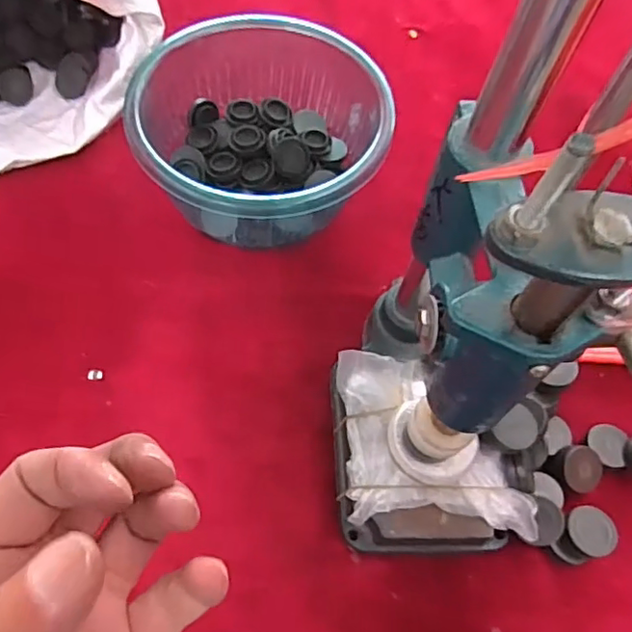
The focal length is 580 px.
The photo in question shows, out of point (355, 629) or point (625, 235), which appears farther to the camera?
point (355, 629)

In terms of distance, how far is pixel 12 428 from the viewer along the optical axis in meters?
0.404

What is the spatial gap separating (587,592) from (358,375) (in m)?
0.212

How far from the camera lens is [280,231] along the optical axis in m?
0.489

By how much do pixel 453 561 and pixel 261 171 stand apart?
361 mm

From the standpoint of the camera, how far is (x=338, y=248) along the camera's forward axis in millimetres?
542

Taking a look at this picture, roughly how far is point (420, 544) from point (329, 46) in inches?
16.42

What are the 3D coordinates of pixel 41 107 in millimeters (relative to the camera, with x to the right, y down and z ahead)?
(-272, -206, 576)

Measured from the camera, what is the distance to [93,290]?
0.486m

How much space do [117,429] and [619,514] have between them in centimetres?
37.5

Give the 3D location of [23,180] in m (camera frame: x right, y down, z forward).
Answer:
(-0.270, -0.125, 0.530)

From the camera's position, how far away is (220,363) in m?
0.468

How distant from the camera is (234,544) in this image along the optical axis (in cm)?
39.6

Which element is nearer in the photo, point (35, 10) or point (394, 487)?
point (394, 487)

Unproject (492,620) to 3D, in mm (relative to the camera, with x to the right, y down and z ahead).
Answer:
(118, 204, 385)

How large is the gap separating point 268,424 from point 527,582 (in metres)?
0.212

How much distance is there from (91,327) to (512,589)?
0.372 metres

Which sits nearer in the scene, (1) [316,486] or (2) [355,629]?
(2) [355,629]

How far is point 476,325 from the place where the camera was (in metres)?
0.251

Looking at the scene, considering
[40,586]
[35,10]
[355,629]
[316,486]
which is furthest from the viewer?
[35,10]

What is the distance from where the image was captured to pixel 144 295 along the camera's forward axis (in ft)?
1.625

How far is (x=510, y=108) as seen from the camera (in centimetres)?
28.8

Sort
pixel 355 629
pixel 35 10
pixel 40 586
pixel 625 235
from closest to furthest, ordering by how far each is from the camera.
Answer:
pixel 40 586 < pixel 625 235 < pixel 355 629 < pixel 35 10
